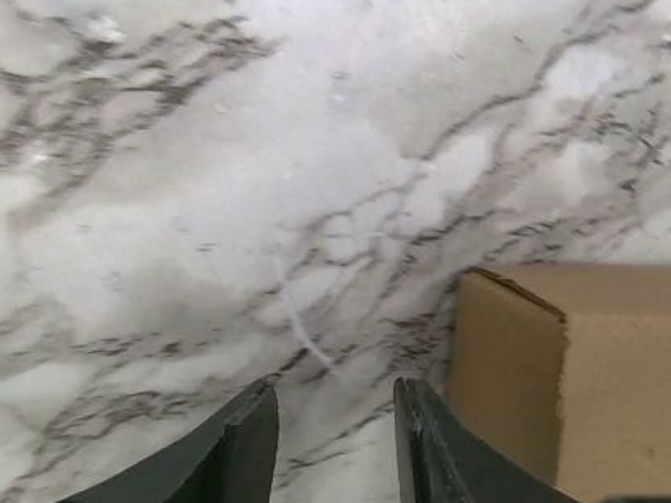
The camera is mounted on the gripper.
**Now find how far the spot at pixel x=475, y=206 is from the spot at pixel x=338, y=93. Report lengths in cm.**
4.7

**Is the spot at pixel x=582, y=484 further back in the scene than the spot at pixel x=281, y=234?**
No.

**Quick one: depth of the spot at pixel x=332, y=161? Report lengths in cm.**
16.3

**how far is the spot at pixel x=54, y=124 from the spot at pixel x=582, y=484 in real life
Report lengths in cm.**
14.0

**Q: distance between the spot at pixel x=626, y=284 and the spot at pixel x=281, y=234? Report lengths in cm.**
8.7

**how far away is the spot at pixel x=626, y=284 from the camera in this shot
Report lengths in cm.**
15.5

